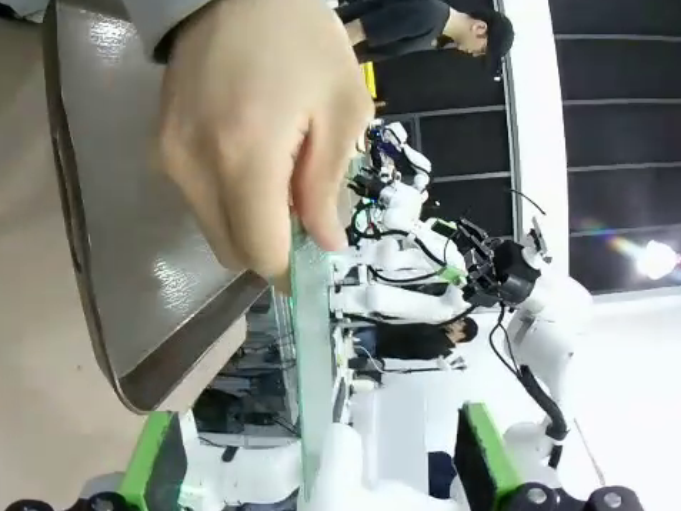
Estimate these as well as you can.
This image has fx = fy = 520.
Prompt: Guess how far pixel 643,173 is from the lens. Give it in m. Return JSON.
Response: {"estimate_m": 5.335}

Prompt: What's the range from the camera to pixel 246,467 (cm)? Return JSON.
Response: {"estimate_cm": 92.2}

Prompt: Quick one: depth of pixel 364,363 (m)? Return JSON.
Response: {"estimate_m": 3.259}

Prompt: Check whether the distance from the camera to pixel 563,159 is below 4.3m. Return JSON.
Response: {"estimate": false}

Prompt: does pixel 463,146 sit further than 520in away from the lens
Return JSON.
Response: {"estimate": false}

